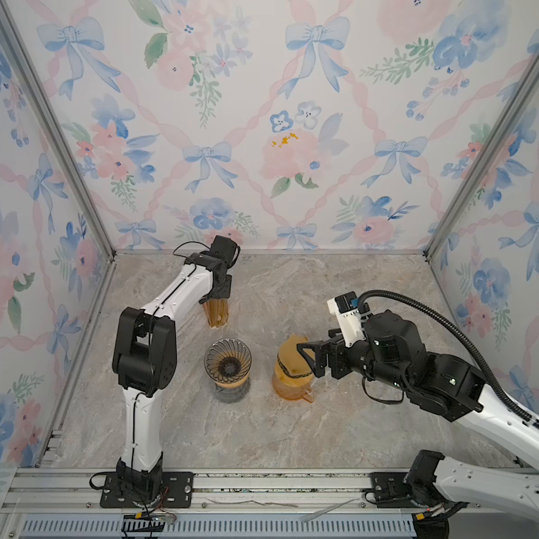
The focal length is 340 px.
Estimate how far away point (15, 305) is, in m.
0.767
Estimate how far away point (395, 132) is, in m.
0.955
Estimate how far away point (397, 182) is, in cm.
107.3
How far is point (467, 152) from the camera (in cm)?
99.4
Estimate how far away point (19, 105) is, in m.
0.804
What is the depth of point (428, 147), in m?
0.980
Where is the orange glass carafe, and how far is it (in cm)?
(294, 392), 90.0 cm
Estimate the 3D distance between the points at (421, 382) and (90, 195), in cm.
107.0
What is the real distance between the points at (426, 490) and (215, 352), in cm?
51.2
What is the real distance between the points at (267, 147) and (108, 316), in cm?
71.5
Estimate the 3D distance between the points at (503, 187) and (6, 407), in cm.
137.4
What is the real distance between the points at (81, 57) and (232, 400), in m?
0.919
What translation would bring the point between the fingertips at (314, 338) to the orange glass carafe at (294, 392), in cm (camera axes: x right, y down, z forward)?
-1.3, 17.7, 20.9
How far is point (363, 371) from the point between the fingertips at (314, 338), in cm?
13.9
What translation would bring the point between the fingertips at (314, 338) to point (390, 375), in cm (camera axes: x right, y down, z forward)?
8.8, 3.3, -16.4
